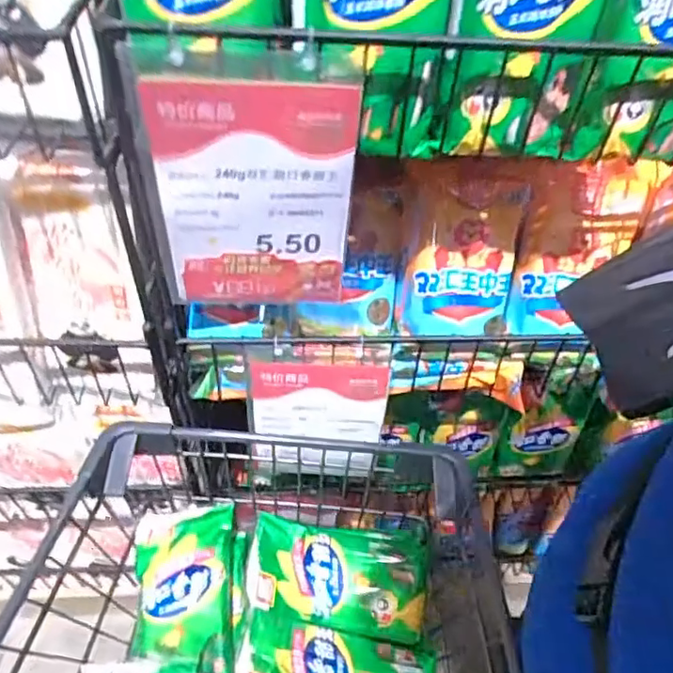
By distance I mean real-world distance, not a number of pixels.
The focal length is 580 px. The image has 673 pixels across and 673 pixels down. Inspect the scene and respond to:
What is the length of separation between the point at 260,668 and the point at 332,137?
495 millimetres

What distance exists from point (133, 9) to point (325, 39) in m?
0.120

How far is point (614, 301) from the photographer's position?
0.251 m

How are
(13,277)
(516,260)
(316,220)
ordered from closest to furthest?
(316,220)
(13,277)
(516,260)

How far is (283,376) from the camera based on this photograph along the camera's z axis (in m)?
0.593

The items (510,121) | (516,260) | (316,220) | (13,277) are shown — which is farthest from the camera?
(516,260)

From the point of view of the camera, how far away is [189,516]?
638 millimetres

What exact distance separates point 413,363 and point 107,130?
365 mm

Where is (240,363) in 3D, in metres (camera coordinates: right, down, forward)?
(-0.098, 0.027, 0.588)

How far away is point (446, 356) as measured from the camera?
60.8 cm

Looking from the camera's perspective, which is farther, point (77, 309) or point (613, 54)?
point (77, 309)

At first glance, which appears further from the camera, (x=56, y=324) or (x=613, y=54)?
(x=56, y=324)

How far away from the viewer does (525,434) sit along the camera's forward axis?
832 millimetres

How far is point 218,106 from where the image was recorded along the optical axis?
1.227 ft

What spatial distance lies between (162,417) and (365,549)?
0.275 meters

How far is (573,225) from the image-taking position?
57.6 cm

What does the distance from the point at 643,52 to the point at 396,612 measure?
53.3 cm

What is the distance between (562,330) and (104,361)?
1.564 feet

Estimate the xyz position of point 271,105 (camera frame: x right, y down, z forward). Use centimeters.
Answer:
(-4.3, -15.0, 37.6)

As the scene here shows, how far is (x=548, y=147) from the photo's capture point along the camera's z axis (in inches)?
16.95

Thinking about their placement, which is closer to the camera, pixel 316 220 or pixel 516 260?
pixel 316 220

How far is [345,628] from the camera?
0.596 m

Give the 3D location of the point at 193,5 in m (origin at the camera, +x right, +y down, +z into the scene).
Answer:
(-0.086, -0.199, 0.347)
